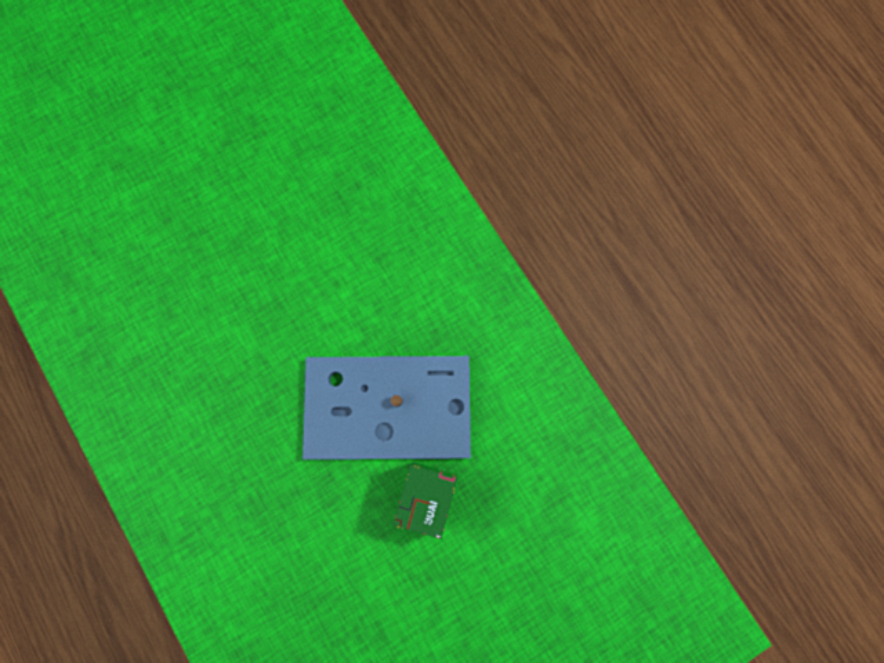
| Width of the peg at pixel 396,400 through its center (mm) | 12 mm |
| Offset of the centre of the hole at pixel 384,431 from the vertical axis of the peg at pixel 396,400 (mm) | 37 mm |
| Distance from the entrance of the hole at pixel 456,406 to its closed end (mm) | 11 mm |
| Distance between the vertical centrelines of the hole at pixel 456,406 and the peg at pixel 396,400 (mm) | 67 mm |
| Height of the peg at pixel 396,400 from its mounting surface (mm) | 16 mm |
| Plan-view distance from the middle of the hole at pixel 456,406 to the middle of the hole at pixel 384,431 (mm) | 85 mm |
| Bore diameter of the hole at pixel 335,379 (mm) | 17 mm |
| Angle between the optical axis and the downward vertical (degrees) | 10 deg |
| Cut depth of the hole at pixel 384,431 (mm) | 7 mm |
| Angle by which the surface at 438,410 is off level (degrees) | 0 deg |
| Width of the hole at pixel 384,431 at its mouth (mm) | 21 mm |
